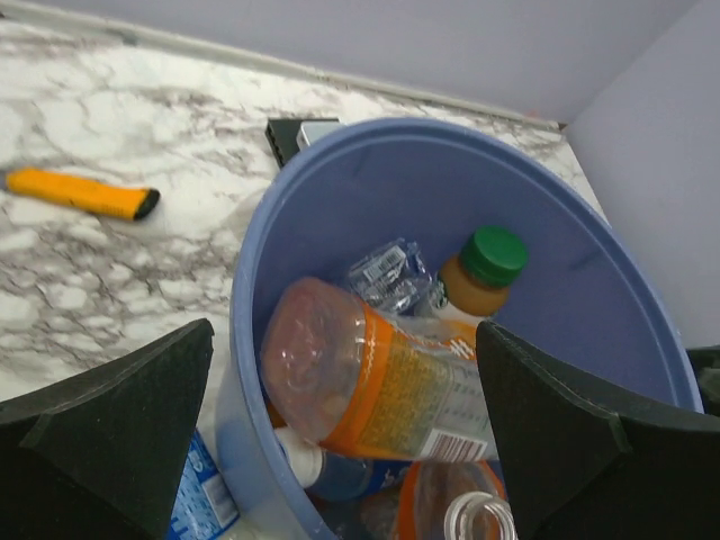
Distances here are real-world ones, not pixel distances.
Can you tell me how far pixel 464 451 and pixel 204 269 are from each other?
0.334 meters

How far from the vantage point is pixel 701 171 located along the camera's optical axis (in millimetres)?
700

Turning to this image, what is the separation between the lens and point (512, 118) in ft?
2.729

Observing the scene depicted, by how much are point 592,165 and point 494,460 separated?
0.822 m

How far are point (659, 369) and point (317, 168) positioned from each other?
225 mm

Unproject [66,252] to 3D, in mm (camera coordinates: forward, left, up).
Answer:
(401, 273, 21)

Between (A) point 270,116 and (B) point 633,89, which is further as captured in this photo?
(B) point 633,89

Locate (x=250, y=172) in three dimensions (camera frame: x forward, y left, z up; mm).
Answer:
(526, 136, 123)

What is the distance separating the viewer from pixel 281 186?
18.6cm

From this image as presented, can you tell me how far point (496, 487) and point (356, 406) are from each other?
8.3cm

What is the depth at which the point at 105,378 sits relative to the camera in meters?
0.094

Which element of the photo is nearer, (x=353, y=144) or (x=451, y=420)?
(x=451, y=420)

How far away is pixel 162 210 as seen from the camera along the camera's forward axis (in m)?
0.458

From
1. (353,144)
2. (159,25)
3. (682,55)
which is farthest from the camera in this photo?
(682,55)

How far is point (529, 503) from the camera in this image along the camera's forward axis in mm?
102

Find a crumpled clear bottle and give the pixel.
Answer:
(389,273)

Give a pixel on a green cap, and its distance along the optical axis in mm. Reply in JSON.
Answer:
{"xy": [478, 276], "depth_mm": 286}

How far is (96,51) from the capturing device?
1.703ft

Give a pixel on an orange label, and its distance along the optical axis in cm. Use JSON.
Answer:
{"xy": [372, 383], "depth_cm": 18.8}

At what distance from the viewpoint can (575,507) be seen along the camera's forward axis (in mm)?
80
